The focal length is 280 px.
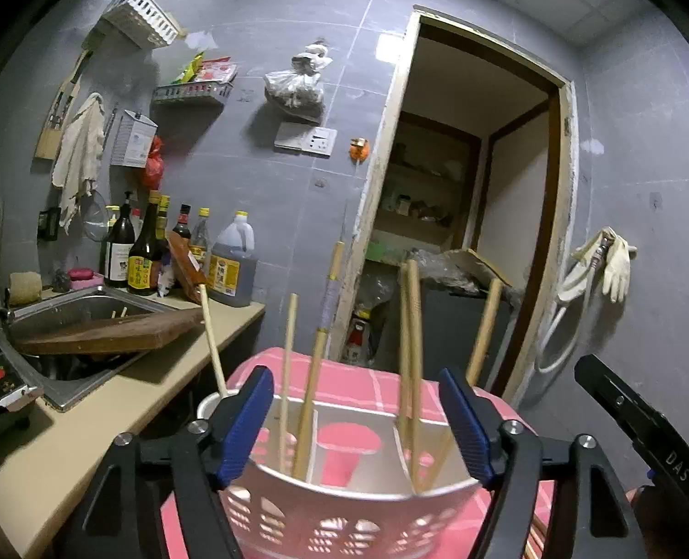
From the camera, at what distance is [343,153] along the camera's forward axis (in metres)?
0.768

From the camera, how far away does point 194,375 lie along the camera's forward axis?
14.84 inches

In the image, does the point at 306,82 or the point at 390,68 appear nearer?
the point at 306,82

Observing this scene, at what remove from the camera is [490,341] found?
1.255 m

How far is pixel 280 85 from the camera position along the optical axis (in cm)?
64.2

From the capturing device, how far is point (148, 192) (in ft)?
2.417

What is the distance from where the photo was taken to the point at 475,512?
0.197 meters

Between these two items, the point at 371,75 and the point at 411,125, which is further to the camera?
the point at 411,125

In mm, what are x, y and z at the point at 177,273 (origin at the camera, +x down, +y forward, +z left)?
(-22, 641, 435)

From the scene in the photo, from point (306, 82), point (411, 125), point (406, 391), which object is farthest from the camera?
point (411, 125)

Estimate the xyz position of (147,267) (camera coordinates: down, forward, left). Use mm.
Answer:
(-40, 589, 503)

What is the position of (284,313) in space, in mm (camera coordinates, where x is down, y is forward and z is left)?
(100, 825, 181)

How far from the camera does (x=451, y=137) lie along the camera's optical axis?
197.7cm

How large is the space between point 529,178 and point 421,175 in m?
0.937

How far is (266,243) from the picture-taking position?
797 mm

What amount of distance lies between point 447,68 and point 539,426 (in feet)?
6.455

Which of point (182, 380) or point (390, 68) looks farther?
point (390, 68)

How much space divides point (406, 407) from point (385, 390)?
26.9 cm

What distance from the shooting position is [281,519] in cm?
11.2

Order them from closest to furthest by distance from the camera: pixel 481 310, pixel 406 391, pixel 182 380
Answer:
pixel 406 391
pixel 182 380
pixel 481 310

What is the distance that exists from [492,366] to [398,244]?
118.9 centimetres

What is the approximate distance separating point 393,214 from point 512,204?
0.921 m

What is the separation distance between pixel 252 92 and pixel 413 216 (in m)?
1.602
